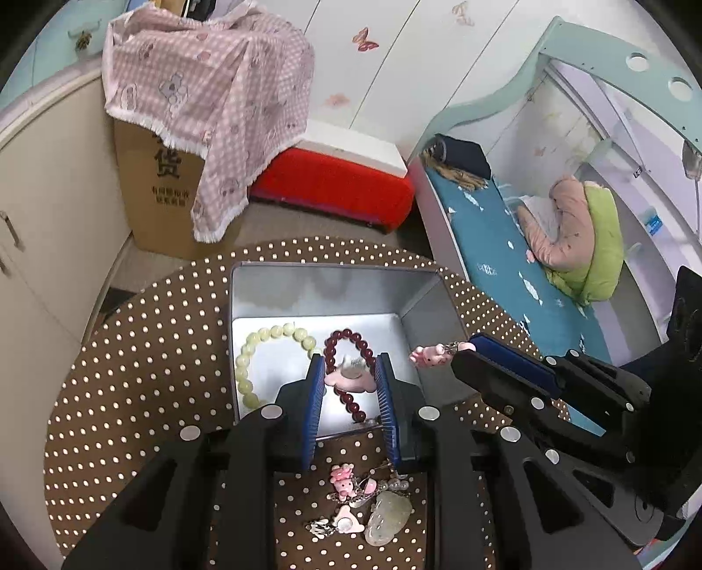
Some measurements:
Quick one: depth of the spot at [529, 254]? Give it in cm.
Roughly 113.7 cm.
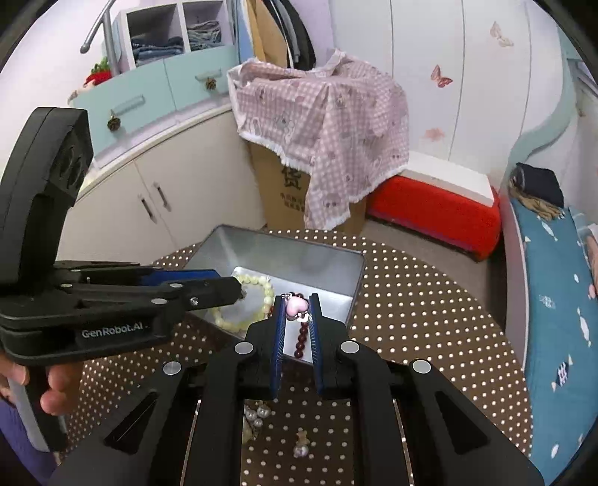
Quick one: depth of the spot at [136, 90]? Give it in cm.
Roughly 52.5 cm.
